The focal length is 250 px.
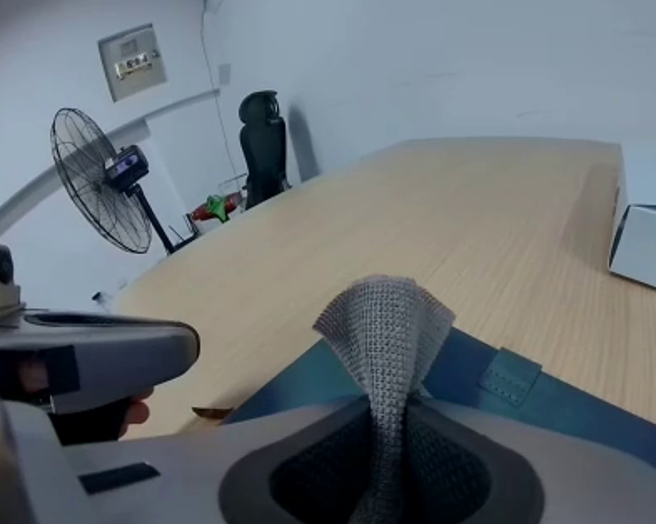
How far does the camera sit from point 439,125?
2.588 feet

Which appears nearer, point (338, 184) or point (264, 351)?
point (264, 351)

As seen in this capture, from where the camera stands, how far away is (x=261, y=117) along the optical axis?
4.214ft

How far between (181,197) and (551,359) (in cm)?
256.6

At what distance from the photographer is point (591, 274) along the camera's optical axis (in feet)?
0.419

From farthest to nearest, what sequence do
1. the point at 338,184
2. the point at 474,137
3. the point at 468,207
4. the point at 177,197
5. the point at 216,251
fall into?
1. the point at 177,197
2. the point at 474,137
3. the point at 338,184
4. the point at 216,251
5. the point at 468,207

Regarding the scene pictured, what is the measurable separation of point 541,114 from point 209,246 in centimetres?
90.2

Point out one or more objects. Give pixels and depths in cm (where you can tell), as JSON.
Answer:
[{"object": "grey knitted cloth", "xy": [386, 341], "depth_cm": 9.4}, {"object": "notebook", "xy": [588, 414], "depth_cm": 5.7}, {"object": "standing fan", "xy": [102, 172]}]

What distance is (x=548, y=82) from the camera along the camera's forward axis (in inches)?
17.16

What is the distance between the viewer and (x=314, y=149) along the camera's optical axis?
58.60 inches

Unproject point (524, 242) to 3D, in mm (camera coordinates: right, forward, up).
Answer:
(180, 188, 20)

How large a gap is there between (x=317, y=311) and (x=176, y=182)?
2.404 metres

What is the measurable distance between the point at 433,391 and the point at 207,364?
18.9cm

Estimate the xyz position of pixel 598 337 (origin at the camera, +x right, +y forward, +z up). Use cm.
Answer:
(15.8, 9.3, -4.5)

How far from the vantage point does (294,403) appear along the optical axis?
13.0cm

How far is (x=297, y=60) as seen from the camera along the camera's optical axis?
1197 millimetres

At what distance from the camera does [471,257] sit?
0.200 metres

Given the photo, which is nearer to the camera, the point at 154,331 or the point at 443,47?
the point at 154,331
